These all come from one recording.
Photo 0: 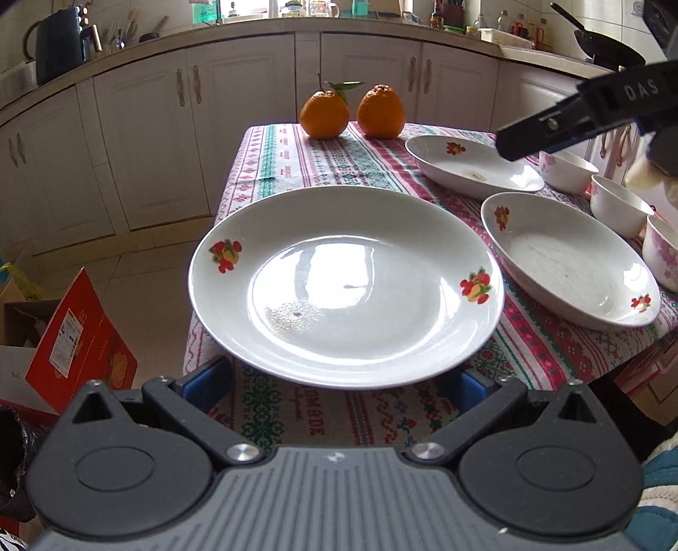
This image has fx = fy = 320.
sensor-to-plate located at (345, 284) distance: 0.201 metres
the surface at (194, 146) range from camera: 0.985 metres
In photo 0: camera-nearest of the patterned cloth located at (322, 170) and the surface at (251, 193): The surface at (251, 193)
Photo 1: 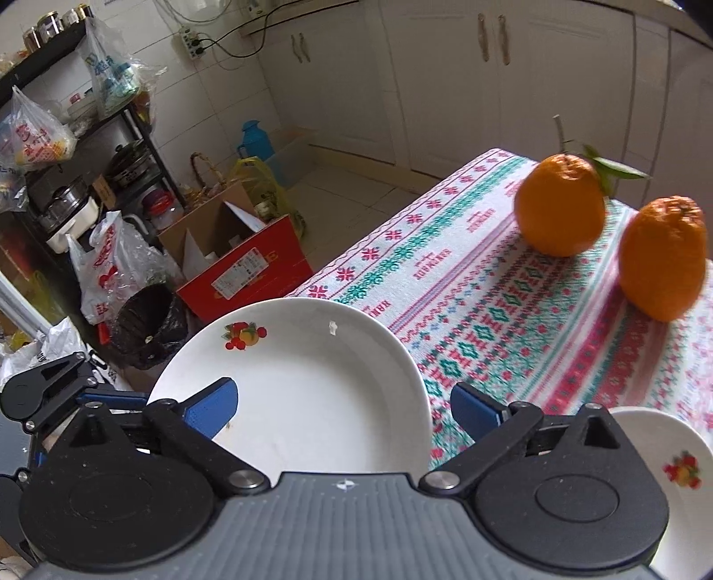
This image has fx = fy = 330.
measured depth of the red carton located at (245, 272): 0.735 metres
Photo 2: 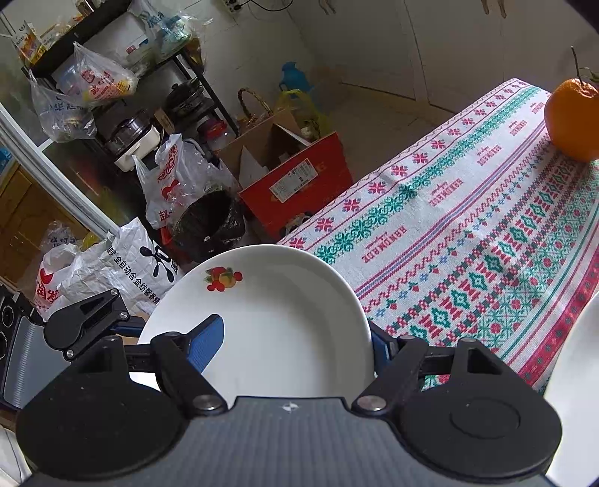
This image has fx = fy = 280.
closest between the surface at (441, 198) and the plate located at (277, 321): The plate located at (277, 321)
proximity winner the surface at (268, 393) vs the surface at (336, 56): The surface at (268, 393)
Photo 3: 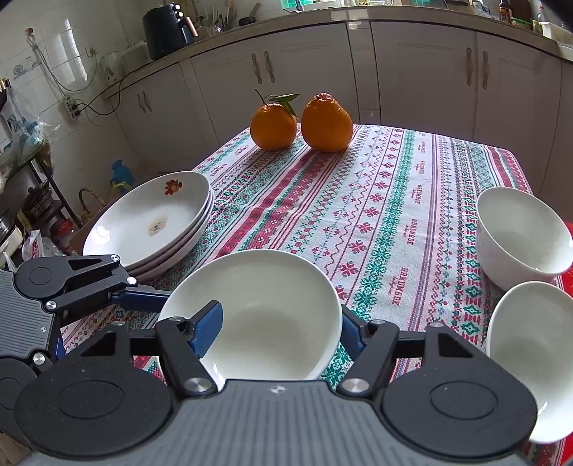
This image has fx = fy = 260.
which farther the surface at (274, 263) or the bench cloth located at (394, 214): The bench cloth located at (394, 214)
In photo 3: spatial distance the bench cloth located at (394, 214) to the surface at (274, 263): 0.169 metres
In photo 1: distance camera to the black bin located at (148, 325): 0.881 metres
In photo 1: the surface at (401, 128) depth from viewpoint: 1.071 metres
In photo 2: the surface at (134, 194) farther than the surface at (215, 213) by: 0.192 metres
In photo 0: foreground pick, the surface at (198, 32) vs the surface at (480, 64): The surface at (198, 32)
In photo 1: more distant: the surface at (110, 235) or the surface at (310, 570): The surface at (110, 235)
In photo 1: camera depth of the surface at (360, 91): 1.056 metres
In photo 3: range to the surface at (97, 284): 0.146 metres
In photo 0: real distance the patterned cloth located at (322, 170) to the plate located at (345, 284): 0.210 metres
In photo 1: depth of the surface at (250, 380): 0.215 metres
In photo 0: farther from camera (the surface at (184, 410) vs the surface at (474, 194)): The surface at (474, 194)
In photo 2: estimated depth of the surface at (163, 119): 1.081 metres
